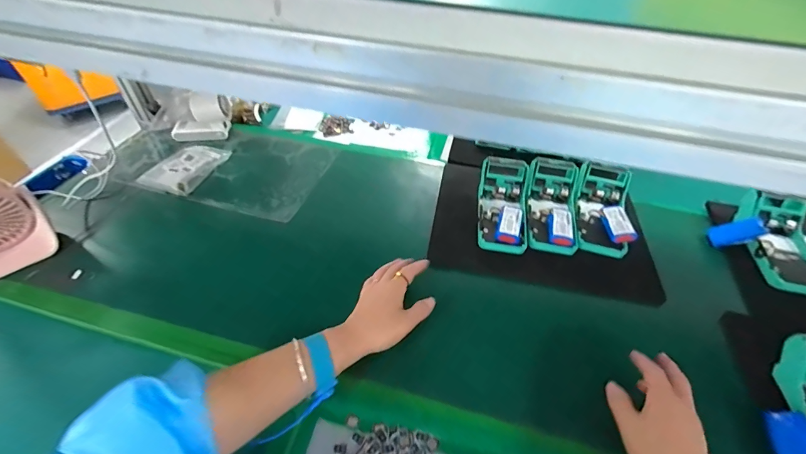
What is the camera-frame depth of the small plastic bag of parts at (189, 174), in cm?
67.5
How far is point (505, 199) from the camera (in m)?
0.56
